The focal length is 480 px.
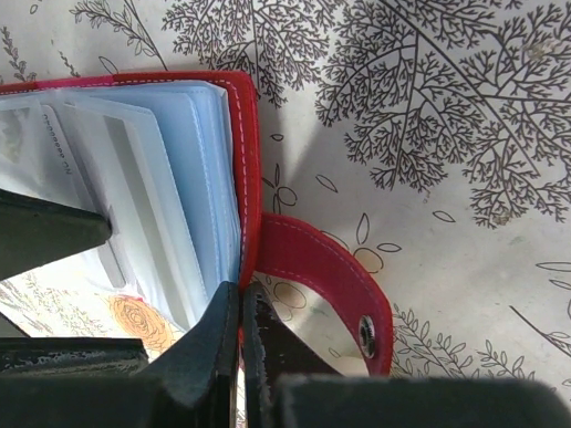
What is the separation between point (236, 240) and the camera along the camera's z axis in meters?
0.139

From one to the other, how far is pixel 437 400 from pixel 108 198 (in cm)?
16.0

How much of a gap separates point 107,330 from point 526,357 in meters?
0.203

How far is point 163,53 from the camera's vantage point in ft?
0.468

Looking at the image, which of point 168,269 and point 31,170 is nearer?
point 168,269

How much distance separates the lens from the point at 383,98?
120 mm

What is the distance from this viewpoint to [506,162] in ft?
0.379

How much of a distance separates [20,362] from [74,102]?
84 millimetres

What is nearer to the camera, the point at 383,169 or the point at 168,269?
the point at 383,169

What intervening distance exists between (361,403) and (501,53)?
0.310ft

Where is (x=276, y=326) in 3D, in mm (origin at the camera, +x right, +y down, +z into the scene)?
(-2, 24, 102)

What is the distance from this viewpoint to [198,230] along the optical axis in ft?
0.485

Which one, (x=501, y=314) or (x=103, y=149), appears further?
(x=103, y=149)

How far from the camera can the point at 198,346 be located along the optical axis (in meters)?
0.089

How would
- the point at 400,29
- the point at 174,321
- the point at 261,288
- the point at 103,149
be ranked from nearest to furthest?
the point at 400,29, the point at 261,288, the point at 103,149, the point at 174,321

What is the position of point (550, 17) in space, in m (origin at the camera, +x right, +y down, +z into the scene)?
(0.051, -0.038, 0.098)

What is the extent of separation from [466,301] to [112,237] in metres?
0.129

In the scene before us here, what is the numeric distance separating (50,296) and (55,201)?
0.102m

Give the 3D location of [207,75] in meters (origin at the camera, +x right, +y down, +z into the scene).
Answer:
(-0.022, -0.038, 0.132)

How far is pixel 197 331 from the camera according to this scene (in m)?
0.098

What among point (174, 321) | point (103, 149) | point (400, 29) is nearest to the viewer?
point (400, 29)

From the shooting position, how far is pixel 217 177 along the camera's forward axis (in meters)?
0.133

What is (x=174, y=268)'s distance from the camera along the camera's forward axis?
164 millimetres
